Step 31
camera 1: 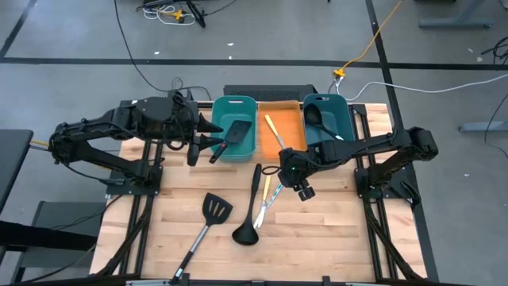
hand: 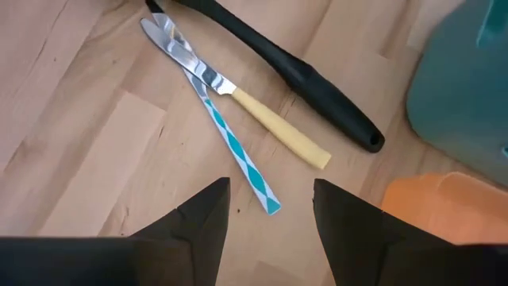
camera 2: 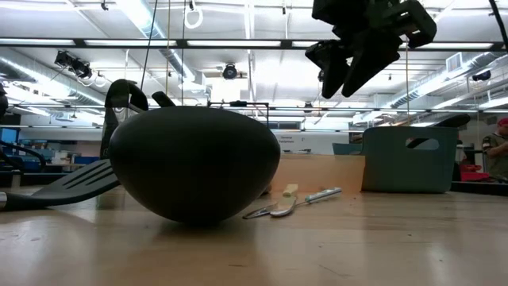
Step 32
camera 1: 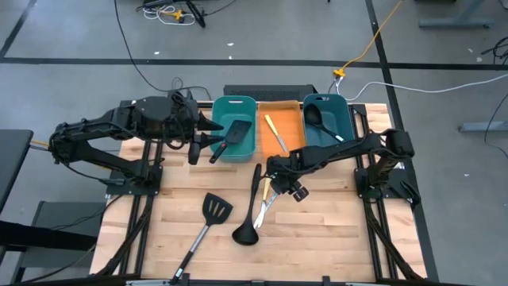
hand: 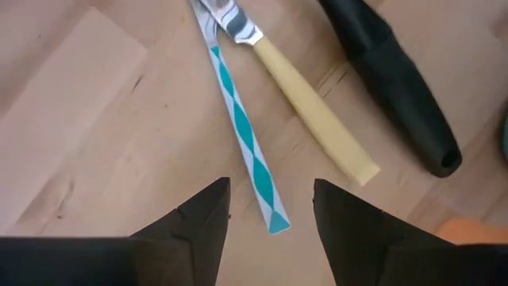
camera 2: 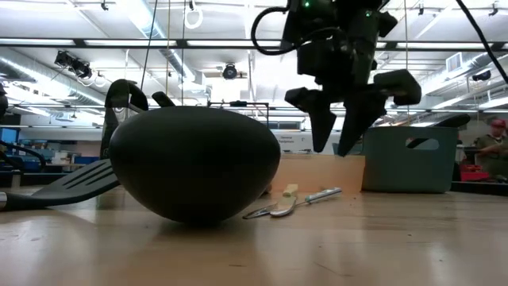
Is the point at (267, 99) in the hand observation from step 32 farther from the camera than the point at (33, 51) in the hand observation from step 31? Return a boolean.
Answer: False
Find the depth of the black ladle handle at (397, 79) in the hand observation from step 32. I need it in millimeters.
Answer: 148
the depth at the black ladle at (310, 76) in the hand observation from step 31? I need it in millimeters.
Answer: 234
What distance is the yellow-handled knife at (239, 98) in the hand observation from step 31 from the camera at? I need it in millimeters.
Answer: 239
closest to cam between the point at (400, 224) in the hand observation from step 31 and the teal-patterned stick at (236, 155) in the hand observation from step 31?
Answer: point at (400, 224) in the hand observation from step 31
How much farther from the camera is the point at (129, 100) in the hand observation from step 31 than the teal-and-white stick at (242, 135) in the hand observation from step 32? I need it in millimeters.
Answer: 77
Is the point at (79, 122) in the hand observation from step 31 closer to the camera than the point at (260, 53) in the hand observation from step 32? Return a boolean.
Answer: False
